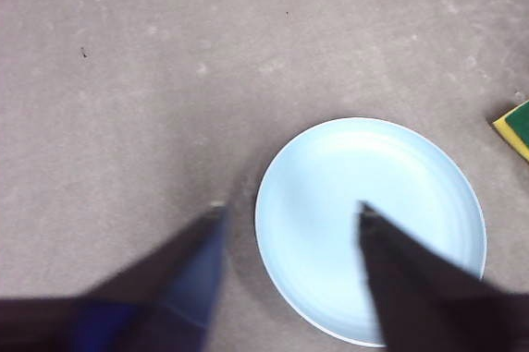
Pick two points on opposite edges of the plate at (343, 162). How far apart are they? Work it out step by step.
Physical span ≈ 20.0 cm
Edges: (275, 285), (452, 162)
Span in the image = √((452 - 275)² + (285 - 162)²) = 216 px
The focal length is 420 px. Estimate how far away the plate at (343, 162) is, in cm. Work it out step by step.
Distance from the camera = focal length · physical span / span in the image = 420 · 20.0 / 216 = 38.9 cm
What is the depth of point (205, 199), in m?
0.393
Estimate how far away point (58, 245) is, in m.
0.365
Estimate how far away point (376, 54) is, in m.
0.494
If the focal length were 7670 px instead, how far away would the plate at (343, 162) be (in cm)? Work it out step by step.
Distance from the camera = focal length · physical span / span in the image = 7670 · 20.0 / 216 = 710.2 cm
